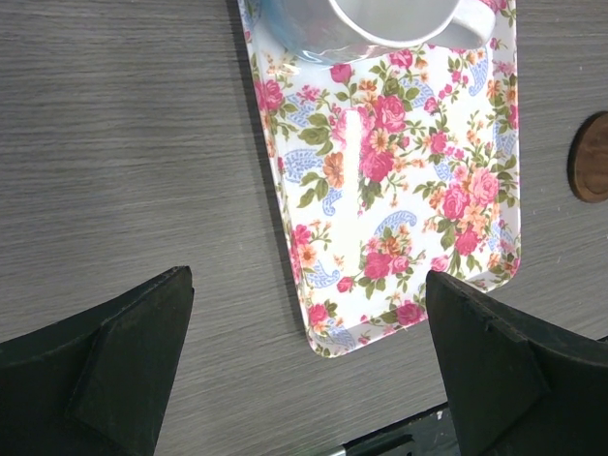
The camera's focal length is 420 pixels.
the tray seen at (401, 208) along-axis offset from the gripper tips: 14.0 centimetres.
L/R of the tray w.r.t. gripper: Right.
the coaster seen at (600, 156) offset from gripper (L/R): Right: 28.7 centimetres.
